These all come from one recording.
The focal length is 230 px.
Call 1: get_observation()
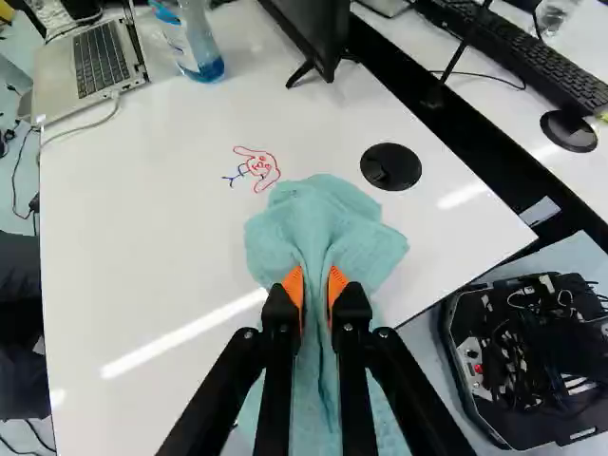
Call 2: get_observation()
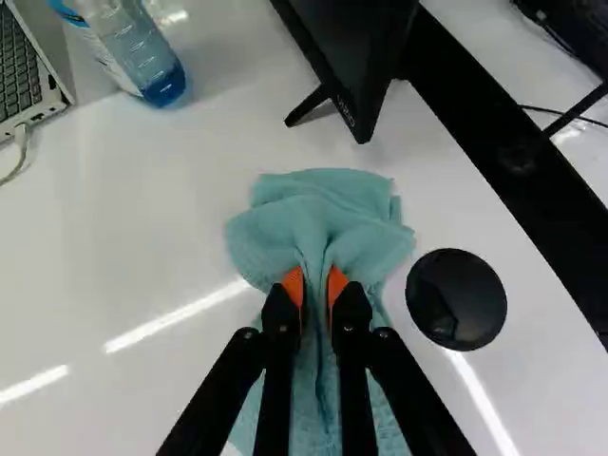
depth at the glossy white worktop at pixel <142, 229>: 22.8 cm
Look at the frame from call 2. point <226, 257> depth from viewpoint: 21.8 cm
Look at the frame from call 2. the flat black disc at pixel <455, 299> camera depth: 20.1 cm
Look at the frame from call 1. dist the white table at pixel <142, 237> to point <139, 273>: 5.0 cm
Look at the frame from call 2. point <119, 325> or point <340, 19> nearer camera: point <340, 19>
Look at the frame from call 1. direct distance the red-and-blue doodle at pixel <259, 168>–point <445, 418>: 33.5 cm
